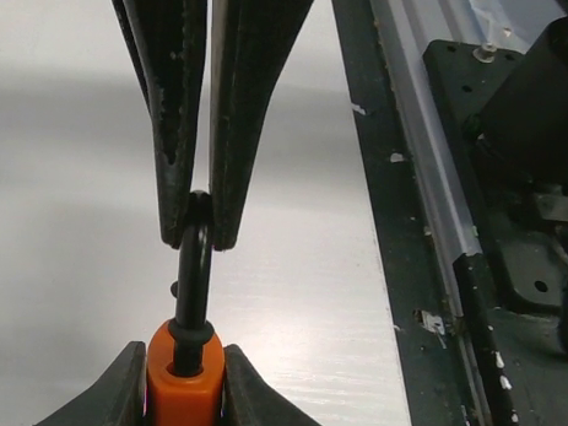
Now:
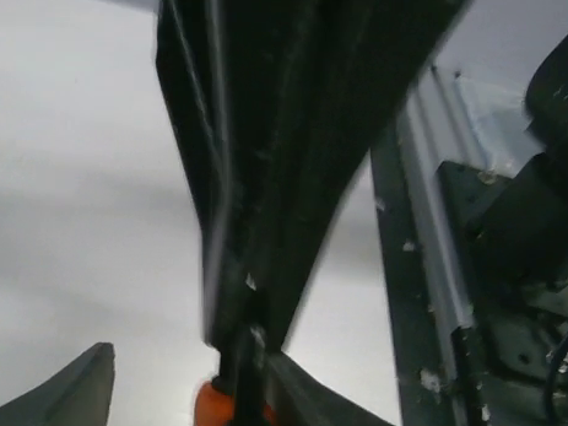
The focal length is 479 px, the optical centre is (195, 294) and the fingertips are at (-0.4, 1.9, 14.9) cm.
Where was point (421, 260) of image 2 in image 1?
[412, 173]
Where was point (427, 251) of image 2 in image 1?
[418, 160]
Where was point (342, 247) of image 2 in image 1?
[318, 171]
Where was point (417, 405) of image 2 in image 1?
[420, 354]
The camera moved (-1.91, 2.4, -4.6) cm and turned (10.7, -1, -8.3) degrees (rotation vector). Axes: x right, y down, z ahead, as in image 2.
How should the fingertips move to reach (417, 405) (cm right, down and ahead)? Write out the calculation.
In image 1: (420, 354)
Lens distortion: small
Without the rotation = (420, 354) rotated by (-10.7, 1, 8.3) degrees = (423, 484)
Disparity in y = 484 − 405 = 79 px
Pixels from centre = 484 − 294 = 190 px
Depth = (focal length × move down − pixels from centre × move ahead) / disparity = (479 × 2.4 − 190 × (-4.6)) / 79 = (1149.6 − (-874)) / 79 = 2023.6 / 79 = 25.6 cm
Right of the camera ≈ 12.0 cm
Down from the camera ≈ 6.0 cm
From the fingertips = (right, down, depth) − fingertips = (12.0, 6.0, 25.6) − (-0.4, 1.9, 14.9) = (12.4, 4.1, 10.7) cm
Between the fingers? no
